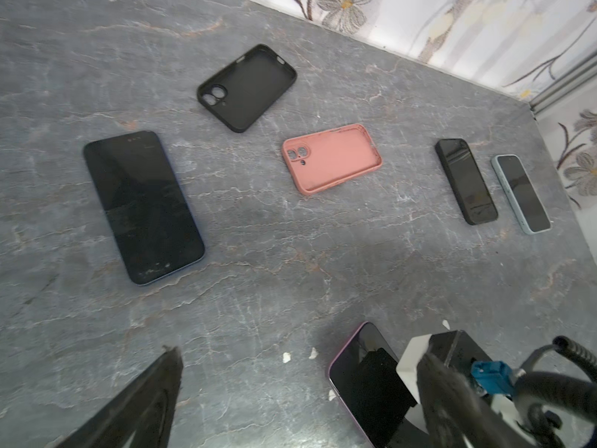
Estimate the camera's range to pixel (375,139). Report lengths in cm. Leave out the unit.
40.0
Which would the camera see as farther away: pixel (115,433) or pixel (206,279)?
pixel (206,279)
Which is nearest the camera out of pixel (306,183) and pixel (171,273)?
pixel (171,273)
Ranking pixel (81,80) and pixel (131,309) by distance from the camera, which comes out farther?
pixel (81,80)
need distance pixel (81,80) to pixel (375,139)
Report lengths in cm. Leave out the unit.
38.4
